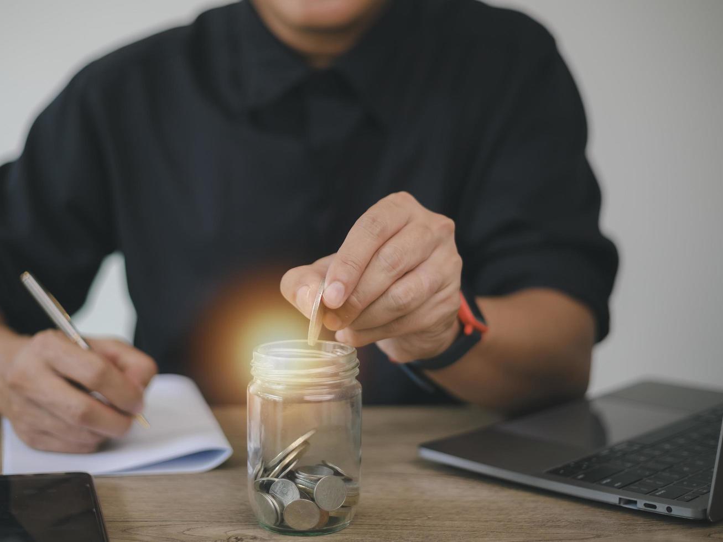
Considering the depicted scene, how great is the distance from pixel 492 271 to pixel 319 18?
1.54 feet

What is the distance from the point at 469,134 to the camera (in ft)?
4.37

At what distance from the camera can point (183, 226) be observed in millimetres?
1292

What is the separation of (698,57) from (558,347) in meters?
2.00

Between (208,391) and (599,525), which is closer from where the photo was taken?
(599,525)

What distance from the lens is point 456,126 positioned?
1.32m

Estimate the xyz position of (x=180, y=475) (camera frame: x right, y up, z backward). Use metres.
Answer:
(-0.19, -0.21, -0.80)

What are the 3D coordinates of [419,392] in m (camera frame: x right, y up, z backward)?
(0.10, -0.21, -1.37)

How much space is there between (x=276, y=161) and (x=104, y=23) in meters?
1.49

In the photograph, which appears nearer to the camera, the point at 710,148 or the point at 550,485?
the point at 550,485

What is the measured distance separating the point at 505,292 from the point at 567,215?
0.51ft

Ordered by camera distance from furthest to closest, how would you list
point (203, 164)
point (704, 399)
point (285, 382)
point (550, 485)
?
point (203, 164) → point (704, 399) → point (550, 485) → point (285, 382)

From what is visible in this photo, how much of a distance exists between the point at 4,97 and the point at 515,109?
5.83 ft

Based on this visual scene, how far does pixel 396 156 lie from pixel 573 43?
1.64 meters

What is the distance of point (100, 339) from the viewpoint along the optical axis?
90cm

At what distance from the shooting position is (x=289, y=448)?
64cm

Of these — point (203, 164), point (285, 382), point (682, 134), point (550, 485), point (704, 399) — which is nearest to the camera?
point (285, 382)

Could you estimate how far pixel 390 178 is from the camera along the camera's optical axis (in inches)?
51.3

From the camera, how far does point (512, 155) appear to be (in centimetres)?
130

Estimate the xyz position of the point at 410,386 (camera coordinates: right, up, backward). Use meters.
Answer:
(0.08, -0.20, -1.35)

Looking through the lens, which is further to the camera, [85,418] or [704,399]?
[704,399]

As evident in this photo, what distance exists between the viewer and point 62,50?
2.44 meters

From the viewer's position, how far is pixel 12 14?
7.80ft
